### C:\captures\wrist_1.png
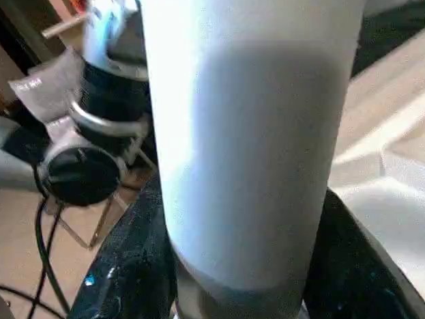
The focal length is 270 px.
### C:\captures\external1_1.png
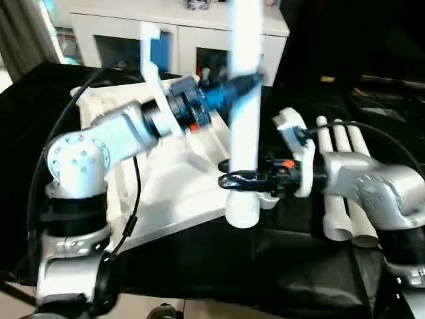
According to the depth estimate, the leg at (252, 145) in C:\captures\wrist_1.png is 2 in from the camera.
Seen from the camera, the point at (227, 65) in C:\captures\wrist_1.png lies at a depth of 2 in.
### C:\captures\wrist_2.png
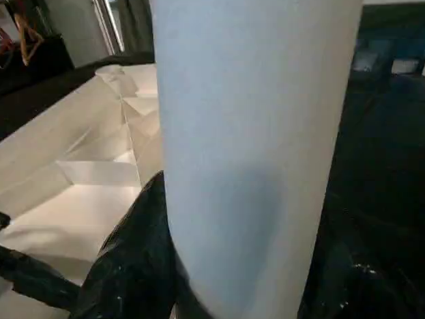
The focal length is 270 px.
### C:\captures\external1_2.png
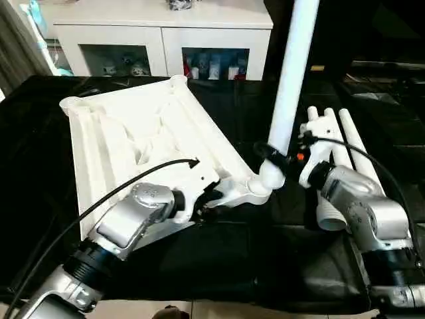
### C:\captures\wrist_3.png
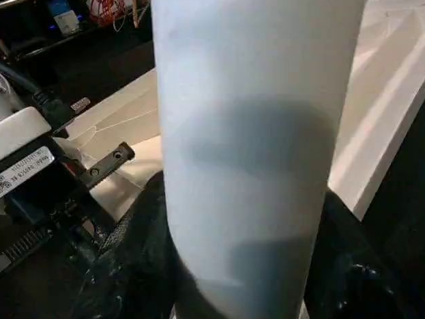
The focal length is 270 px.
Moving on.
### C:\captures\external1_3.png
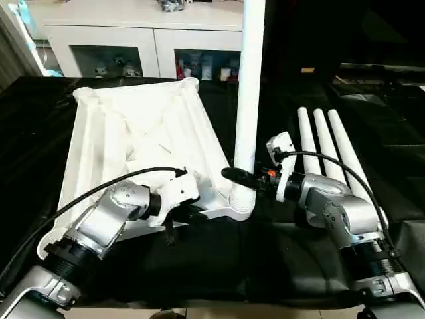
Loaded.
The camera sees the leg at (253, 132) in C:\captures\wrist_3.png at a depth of 2 in.
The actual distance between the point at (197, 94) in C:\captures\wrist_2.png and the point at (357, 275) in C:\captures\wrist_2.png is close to 2 in.
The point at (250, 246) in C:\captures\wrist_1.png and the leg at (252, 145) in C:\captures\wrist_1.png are 1 in apart.
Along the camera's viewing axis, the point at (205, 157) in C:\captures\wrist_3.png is 2 in out.
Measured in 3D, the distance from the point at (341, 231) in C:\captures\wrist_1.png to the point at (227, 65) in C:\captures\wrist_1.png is 2 in.
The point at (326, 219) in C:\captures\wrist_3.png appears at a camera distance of 3 in.
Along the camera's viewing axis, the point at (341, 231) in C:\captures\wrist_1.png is 3 in out.
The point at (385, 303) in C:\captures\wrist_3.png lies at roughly 2 in from the camera.
